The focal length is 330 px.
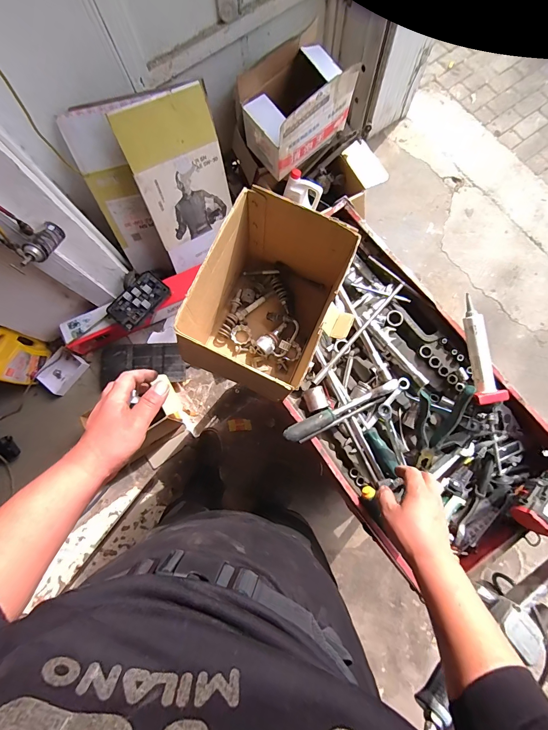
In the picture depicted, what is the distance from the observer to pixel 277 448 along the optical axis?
1.403 metres

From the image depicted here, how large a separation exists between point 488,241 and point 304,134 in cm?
97.5

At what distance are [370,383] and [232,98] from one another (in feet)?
4.369

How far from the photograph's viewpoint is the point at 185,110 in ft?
3.605

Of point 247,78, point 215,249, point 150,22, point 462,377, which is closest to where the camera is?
point 215,249

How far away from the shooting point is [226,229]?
0.489m

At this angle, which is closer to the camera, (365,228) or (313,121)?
(365,228)

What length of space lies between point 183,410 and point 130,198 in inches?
33.43

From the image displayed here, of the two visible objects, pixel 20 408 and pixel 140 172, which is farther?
pixel 20 408

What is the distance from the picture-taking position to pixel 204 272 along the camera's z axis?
0.474 meters

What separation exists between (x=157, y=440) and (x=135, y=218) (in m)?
0.898

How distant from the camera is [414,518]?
1.522 ft

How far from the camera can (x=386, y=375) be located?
64.0 cm

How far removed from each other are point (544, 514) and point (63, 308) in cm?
158.5

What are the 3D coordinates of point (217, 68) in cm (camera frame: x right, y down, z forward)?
(-20.6, -108.3, 120.1)

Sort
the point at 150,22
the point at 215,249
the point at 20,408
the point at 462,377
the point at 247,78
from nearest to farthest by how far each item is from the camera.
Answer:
the point at 215,249
the point at 462,377
the point at 150,22
the point at 247,78
the point at 20,408

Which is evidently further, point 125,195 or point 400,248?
point 400,248

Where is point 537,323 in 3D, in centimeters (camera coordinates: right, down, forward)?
(115.3, -18.2, 143.9)

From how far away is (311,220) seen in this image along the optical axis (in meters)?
0.515

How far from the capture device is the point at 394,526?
18.46 inches

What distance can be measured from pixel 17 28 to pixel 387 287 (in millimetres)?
1081

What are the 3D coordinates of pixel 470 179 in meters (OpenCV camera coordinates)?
(0.951, -0.895, 1.589)

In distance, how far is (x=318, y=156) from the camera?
1359 mm
